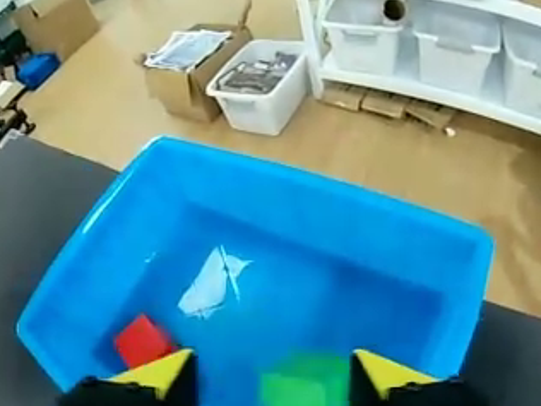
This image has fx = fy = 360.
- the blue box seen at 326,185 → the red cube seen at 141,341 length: 14.2 cm
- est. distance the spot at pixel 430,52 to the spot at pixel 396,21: 15.2 cm
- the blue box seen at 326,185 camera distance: 18.9 cm
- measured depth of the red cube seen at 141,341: 19.8 cm
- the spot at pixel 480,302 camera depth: 13.2 cm
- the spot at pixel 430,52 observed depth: 103.9 cm
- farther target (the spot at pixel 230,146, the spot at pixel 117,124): the spot at pixel 117,124
